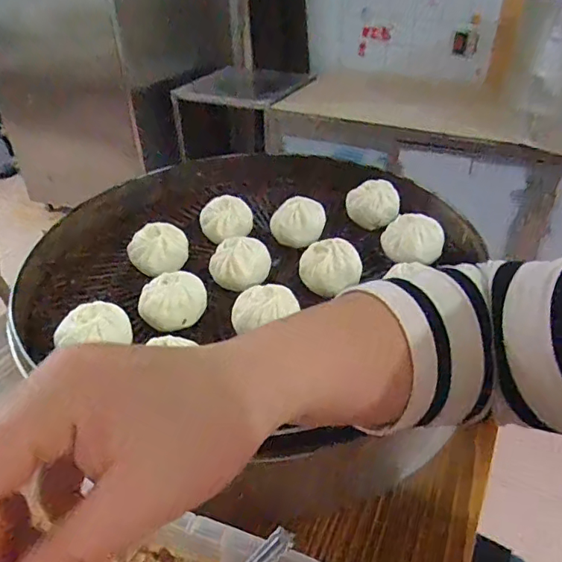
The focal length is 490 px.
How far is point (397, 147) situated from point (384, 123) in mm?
101

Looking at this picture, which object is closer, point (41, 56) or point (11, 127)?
point (41, 56)

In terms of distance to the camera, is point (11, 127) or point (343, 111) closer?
point (343, 111)

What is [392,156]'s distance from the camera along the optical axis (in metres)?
1.757

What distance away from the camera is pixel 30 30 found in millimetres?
1904

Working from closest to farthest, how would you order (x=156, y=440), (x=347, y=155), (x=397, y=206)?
1. (x=156, y=440)
2. (x=397, y=206)
3. (x=347, y=155)

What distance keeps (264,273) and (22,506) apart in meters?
0.408

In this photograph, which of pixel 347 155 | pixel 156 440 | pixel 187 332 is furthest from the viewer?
pixel 347 155

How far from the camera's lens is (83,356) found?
15.2cm

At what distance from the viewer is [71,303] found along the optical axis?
1.804 feet

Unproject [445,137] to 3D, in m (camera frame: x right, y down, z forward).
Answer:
(0.531, -0.463, 1.589)

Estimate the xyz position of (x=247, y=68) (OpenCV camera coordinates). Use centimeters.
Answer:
(-13.7, -86.0, 198.9)

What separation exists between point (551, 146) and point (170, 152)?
146.5 cm

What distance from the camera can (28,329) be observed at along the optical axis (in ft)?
1.685

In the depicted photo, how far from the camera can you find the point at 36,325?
520 mm

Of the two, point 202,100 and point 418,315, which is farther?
point 202,100

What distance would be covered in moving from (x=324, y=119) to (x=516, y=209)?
0.810 meters

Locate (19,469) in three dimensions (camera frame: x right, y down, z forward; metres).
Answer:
(-0.077, 0.055, 0.144)

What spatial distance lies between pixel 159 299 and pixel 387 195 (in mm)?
306

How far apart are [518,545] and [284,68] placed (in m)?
1.934

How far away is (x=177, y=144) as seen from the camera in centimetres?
211.2

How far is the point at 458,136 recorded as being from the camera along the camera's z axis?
1556 mm

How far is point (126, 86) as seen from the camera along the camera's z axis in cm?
204.1
